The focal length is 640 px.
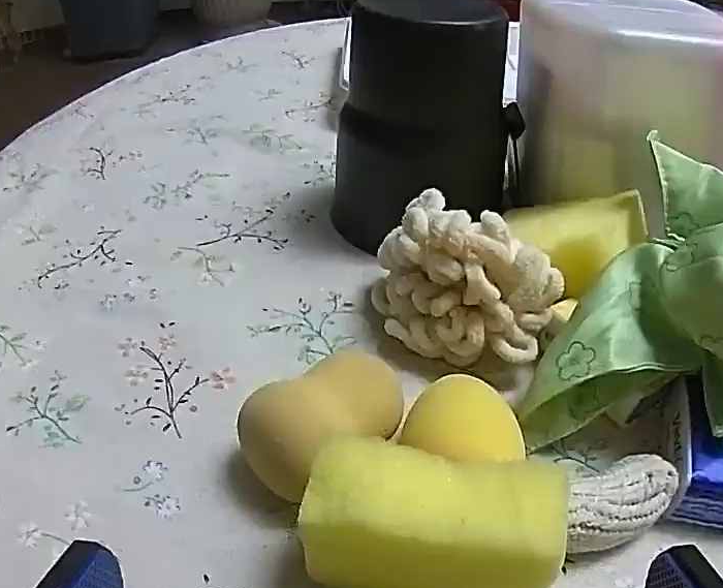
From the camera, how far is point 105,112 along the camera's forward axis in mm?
445

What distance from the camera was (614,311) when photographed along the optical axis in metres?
0.204

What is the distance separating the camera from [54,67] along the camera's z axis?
6.289 feet

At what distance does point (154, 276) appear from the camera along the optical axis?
290 millimetres

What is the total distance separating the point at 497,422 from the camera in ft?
0.601

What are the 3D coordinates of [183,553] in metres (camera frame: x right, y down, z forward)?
(-0.057, 0.080, 0.183)

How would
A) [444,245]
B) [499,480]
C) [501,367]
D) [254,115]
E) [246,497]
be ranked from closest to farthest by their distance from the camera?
[499,480] → [246,497] → [444,245] → [501,367] → [254,115]

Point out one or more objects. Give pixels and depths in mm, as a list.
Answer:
- yellow sponge block (433, 530): 138 mm
- frosted plastic container (633, 97): 244 mm
- cream knotted puff (462, 292): 231 mm
- green cloth (680, 312): 186 mm
- black cylinder (421, 118): 262 mm

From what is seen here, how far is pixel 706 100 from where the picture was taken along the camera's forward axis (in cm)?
24.1

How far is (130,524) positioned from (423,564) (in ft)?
0.340

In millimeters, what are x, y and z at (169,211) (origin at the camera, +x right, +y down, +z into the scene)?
(-103, -46, 331)

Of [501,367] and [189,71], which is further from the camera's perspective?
[189,71]

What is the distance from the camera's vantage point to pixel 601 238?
23.3cm

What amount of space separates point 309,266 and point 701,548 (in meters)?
0.205

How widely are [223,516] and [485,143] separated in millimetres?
189

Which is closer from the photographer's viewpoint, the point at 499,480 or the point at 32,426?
the point at 499,480

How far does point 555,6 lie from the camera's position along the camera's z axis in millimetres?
253

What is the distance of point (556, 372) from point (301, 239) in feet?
0.500
